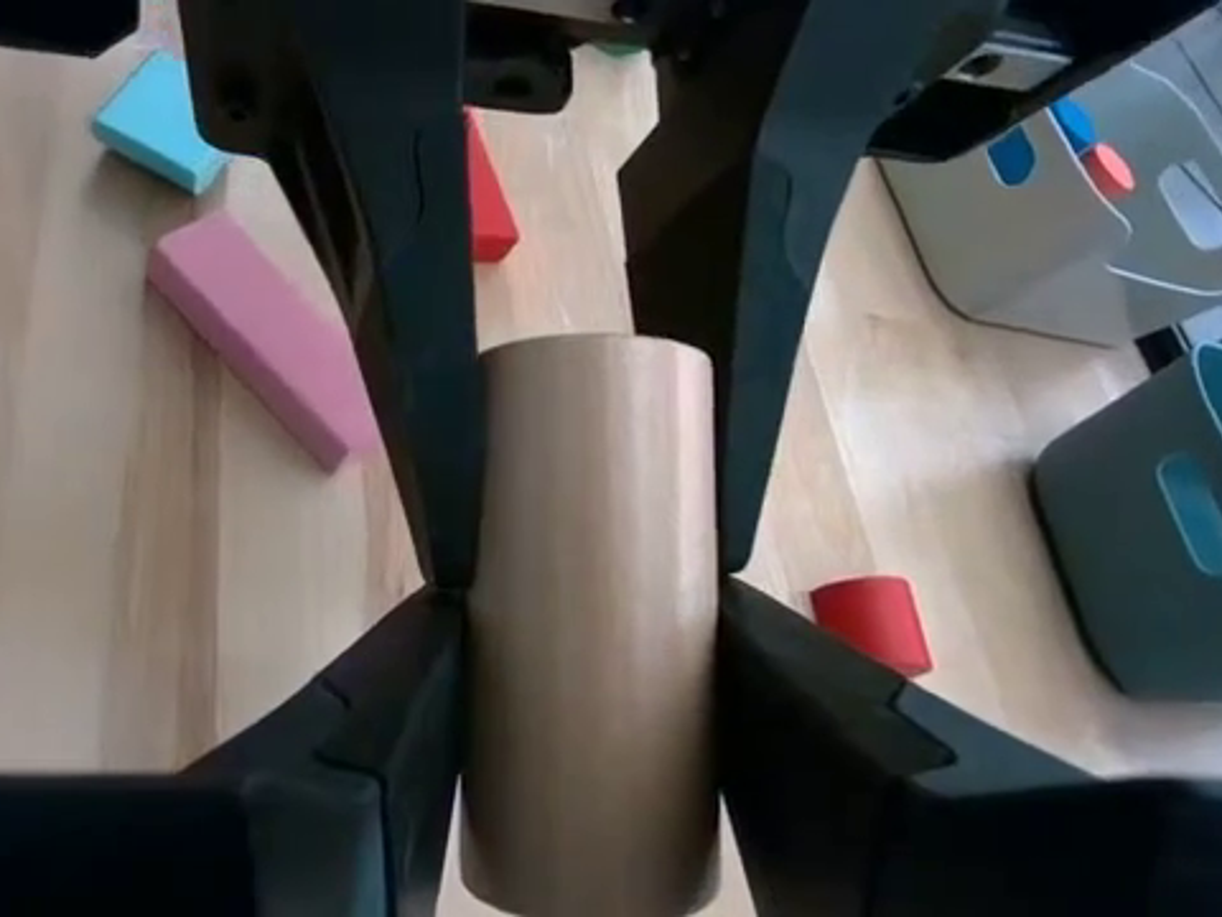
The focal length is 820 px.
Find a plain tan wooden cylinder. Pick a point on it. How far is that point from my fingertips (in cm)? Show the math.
Where the fingertips would meet: at (582, 602), depth: about 10.9 cm
Plain tan wooden cylinder: at (591, 811), depth: about 8.2 cm
Forward = object depth - fingertip depth = 8.2 - 10.9 = -2.7 cm
Right of the fingertips: about -0.2 cm
Down from the fingertips: about 1.6 cm
Distance = sqrt(forward^2 + right^2 + down^2) = sqrt((-2.7)^2 + (-0.2)^2 + 1.6^2) = 3.1 cm
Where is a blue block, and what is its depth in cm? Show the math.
Pixel: (146, 128)
Edges: (123, 87), (223, 162)
Span in the image = sqrt((223 - 123)^2 + (162 - 87)^2) = 125 px
Actual span: about 3.2 cm
Depth = focal length * actual span / span in the image = 820 * 3.2 / 125 = 21.0 cm
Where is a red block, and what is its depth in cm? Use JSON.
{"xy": [495, 233], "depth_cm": 26.7}
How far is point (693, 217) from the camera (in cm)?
11.5
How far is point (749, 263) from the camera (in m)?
0.10
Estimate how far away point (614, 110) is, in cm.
35.3
